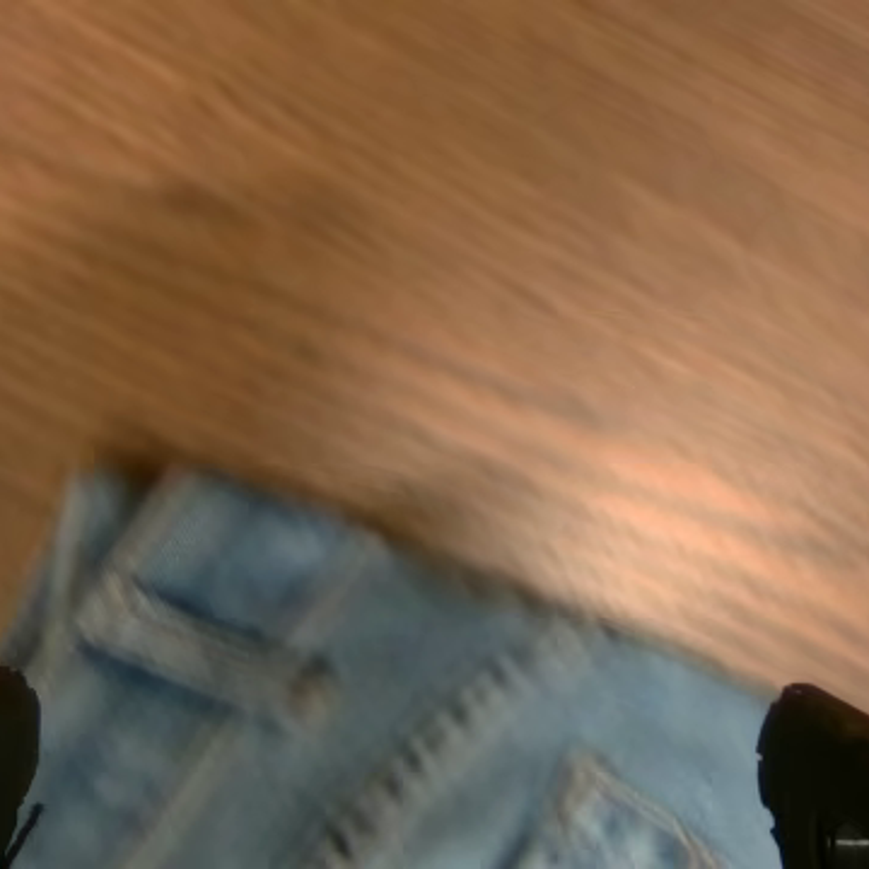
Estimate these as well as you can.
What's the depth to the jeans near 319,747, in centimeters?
19.0 cm
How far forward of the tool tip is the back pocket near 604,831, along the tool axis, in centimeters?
6.2 cm
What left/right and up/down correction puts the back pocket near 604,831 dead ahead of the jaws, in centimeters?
right by 5.1 cm, down by 10.4 cm
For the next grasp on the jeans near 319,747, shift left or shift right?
left
